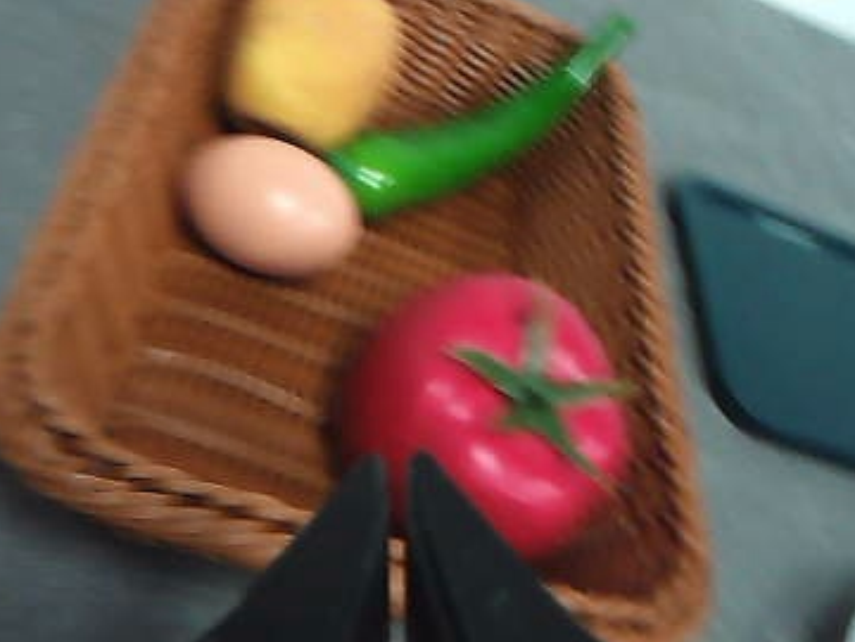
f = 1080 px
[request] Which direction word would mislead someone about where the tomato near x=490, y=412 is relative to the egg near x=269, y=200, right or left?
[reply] left
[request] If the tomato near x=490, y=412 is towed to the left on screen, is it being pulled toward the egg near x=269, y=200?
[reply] yes
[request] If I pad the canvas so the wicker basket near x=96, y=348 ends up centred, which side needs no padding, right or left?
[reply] right
